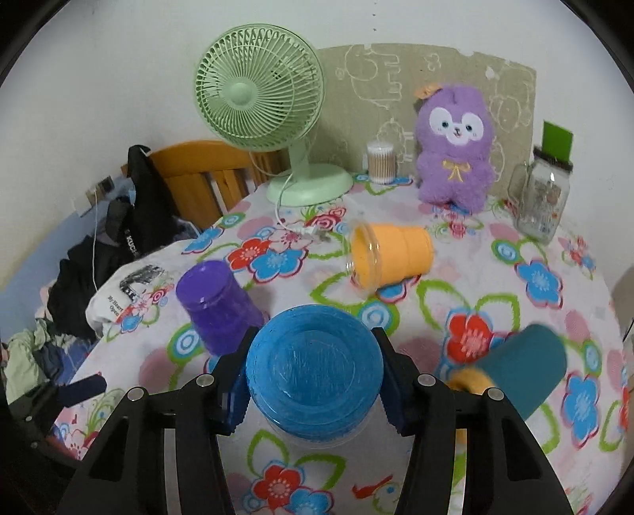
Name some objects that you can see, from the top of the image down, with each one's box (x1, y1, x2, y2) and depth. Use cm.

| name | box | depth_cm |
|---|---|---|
| green desk fan | [195, 24, 353, 206] | 25.3 |
| purple plush toy | [415, 85, 495, 212] | 28.7 |
| wooden chair | [149, 140, 282, 229] | 68.8 |
| cotton swab container | [367, 141, 396, 185] | 41.3 |
| orange cup | [347, 223, 433, 294] | 21.0 |
| purple cup | [176, 260, 264, 355] | 18.5 |

